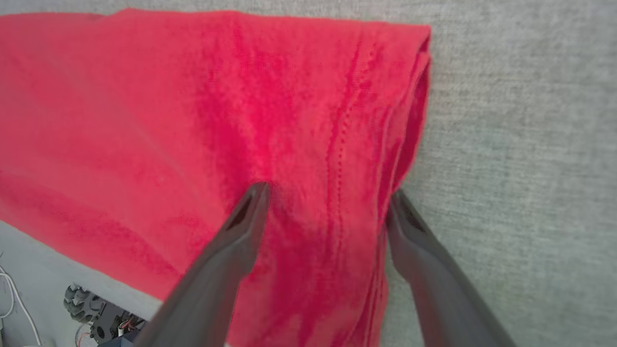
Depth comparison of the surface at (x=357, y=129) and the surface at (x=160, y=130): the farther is the surface at (x=160, y=130).
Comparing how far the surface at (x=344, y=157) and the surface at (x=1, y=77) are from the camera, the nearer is the surface at (x=344, y=157).
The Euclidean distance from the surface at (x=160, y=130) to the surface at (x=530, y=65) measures 5.1 in.
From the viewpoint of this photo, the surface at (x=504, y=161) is 3.2 in away.
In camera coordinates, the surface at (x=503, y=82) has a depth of 3.0 in.
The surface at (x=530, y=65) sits 2.9 in from the camera.
